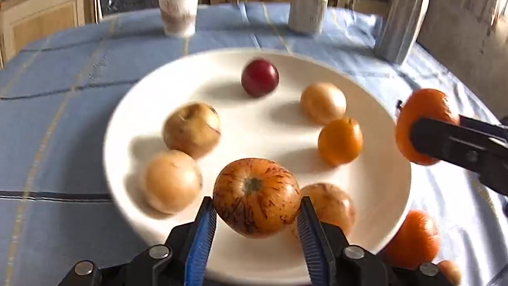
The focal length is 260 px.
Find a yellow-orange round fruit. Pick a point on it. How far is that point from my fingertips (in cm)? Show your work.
Where the fingertips would meet: pixel (255, 207), depth ≈ 13.1 cm
Yellow-orange round fruit: pixel (341, 138), depth ≈ 19.2 cm
Ahead = object depth - fingertip depth = 19.2 - 13.1 = 6.1 cm
Right of the fingertips ≈ 6.7 cm
Down from the fingertips ≈ -3.7 cm
Straight-line distance = sqrt(ahead^2 + right^2 + down^2) = sqrt(6.1^2 + 6.7^2 + (-3.7)^2) = 9.8 cm
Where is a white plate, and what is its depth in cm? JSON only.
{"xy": [270, 127], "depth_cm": 24.1}
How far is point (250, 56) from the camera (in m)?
0.29
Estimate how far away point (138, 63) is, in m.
0.32
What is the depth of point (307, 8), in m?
0.39
